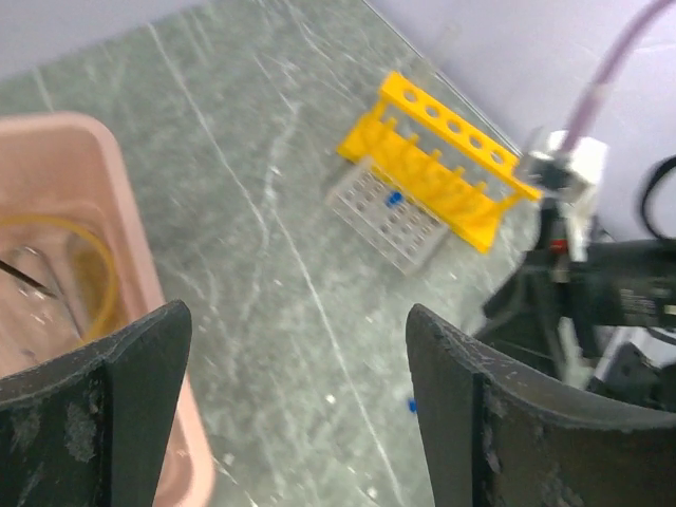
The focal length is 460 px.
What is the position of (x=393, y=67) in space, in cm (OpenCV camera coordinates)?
(8.3, -28.0, 69.1)

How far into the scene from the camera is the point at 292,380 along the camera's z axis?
44.9 cm

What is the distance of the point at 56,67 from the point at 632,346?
0.766 metres

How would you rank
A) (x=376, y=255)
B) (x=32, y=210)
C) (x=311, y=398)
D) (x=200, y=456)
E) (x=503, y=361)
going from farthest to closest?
(x=376, y=255), (x=311, y=398), (x=32, y=210), (x=200, y=456), (x=503, y=361)

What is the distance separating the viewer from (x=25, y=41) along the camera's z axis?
17.83 inches

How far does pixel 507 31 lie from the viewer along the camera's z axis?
0.670 m

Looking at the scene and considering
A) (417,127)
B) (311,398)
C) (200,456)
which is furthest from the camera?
(417,127)

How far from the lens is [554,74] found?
2.181 ft

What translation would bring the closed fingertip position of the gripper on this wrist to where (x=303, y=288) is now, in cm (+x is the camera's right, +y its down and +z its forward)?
(-2.4, 2.0, 34.4)

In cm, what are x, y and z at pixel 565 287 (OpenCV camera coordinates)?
(14.2, 2.2, 29.0)

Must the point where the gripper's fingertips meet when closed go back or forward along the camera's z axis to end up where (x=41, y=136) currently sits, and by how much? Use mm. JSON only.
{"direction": "forward", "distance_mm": 167}

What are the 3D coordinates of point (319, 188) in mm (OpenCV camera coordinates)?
(-23, -78, 553)

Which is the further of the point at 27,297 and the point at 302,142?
the point at 302,142

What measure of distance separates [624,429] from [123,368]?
0.089 metres

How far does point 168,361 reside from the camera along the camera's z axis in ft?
0.405

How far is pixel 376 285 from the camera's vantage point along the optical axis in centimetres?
52.7

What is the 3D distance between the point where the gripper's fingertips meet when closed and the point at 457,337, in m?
0.057

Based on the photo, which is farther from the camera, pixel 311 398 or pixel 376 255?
pixel 376 255

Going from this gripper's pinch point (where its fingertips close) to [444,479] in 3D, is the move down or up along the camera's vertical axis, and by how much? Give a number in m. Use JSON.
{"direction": "down", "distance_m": 0.034}

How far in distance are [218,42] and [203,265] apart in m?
0.314

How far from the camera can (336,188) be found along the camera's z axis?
52.1 cm

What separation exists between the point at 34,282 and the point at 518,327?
0.402m

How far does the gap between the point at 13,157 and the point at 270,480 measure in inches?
13.33

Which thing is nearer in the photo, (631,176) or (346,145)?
(346,145)

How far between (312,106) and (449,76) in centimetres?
29.6

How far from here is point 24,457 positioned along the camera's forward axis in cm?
6.2

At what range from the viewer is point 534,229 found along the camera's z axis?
0.657m
